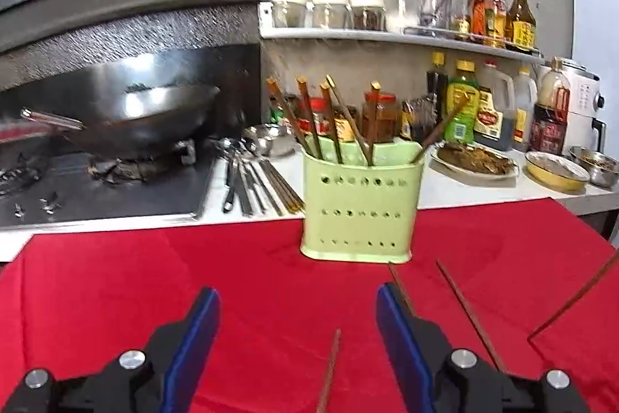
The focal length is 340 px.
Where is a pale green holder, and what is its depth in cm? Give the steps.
Location: (360, 213)
Edge pixels: (304, 198), (417, 203)
Size in pixels = √((417 − 304)² + (203 − 198)²) = 113 px
Physical size ≈ 13.3 cm
Depth = focal length × physical size ÷ size in pixels = 340 × 13.3 ÷ 113 = 40.0 cm
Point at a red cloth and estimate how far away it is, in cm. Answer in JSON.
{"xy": [83, 298], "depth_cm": 34.5}
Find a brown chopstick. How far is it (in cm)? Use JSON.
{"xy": [277, 96], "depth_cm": 31.5}
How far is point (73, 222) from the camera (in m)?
0.496
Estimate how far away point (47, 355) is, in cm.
26.2
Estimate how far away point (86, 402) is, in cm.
6.0
